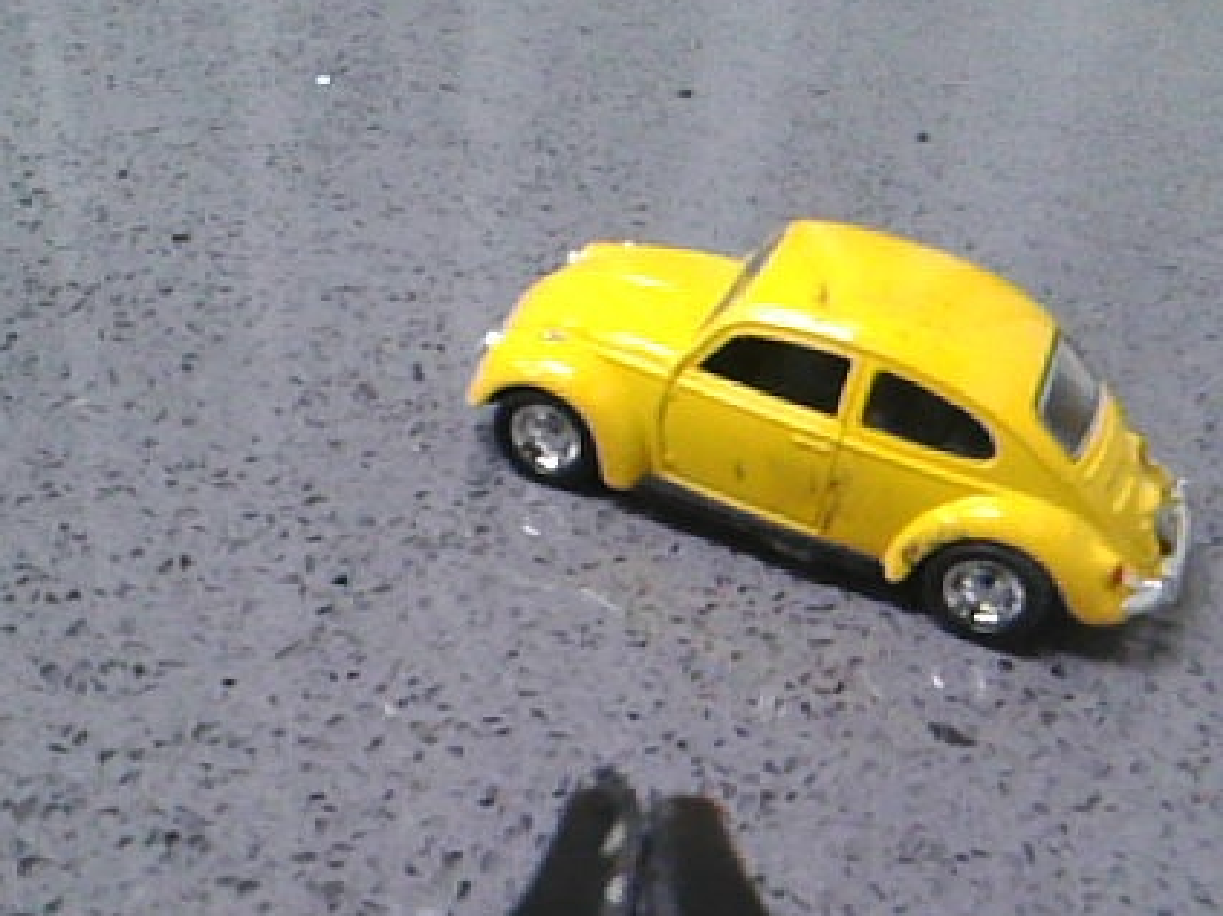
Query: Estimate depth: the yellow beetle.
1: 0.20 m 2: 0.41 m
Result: 1
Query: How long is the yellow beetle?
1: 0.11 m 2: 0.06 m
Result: 1
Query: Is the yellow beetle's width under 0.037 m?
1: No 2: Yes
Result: 1
